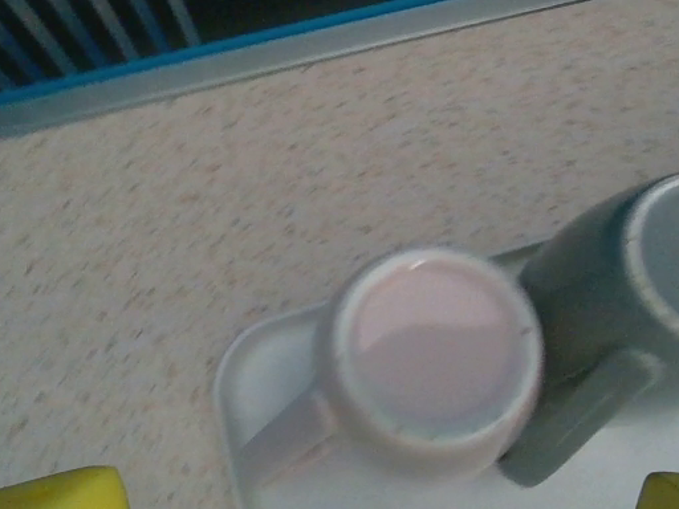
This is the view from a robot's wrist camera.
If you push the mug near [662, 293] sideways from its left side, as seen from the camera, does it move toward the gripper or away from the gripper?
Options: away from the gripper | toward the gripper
away from the gripper
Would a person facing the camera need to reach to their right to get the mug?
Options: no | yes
no
